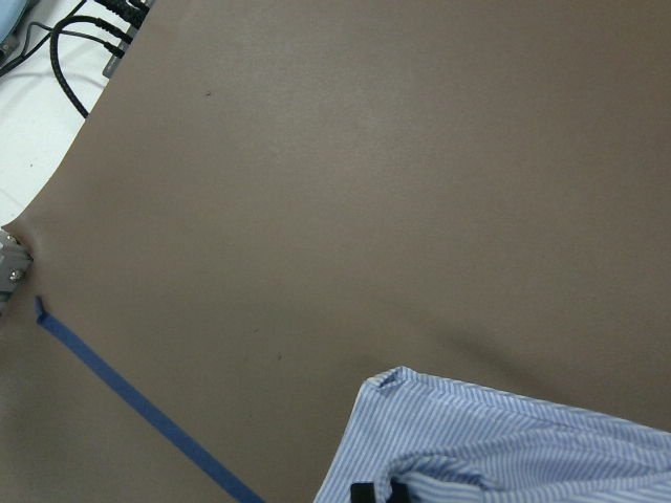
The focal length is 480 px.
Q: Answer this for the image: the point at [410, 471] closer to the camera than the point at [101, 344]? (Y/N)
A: Y
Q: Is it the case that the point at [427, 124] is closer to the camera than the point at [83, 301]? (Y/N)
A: Y
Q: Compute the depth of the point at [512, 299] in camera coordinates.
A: 245 mm
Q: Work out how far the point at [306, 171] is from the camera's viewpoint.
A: 289 mm
